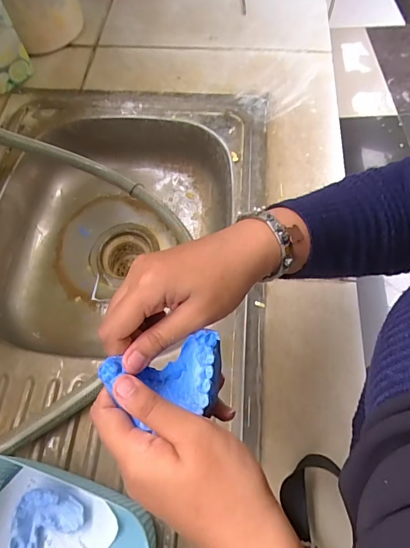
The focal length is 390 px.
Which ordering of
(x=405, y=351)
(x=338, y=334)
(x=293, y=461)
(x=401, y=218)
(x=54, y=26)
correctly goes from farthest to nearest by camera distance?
(x=54, y=26)
(x=338, y=334)
(x=293, y=461)
(x=401, y=218)
(x=405, y=351)

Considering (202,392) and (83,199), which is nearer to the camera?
(202,392)

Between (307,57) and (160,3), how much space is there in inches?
11.37

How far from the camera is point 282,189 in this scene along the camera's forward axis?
1.641 ft

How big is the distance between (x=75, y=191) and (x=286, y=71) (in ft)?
1.303

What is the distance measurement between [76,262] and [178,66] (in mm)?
353

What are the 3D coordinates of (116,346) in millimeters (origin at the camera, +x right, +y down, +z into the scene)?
(-55, 44, 252)

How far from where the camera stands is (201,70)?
1.945 ft

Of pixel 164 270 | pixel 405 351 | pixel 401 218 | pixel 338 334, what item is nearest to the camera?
pixel 405 351

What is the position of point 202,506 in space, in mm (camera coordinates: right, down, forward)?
(-1, 115, 216)

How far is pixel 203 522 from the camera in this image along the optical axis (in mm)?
217

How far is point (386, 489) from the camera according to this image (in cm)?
19.9

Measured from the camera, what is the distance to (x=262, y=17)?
0.628 m

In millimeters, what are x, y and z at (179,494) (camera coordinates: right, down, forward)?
(-13, 111, 219)

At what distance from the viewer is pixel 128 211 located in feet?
2.096

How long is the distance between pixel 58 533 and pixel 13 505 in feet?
0.164

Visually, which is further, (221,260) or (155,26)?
(155,26)

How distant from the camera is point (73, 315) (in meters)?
0.567

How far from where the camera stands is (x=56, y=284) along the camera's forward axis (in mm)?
589

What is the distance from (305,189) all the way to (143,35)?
402 mm

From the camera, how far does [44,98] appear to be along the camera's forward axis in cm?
57.8

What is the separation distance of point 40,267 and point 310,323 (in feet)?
1.314

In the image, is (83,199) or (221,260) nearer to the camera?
(221,260)
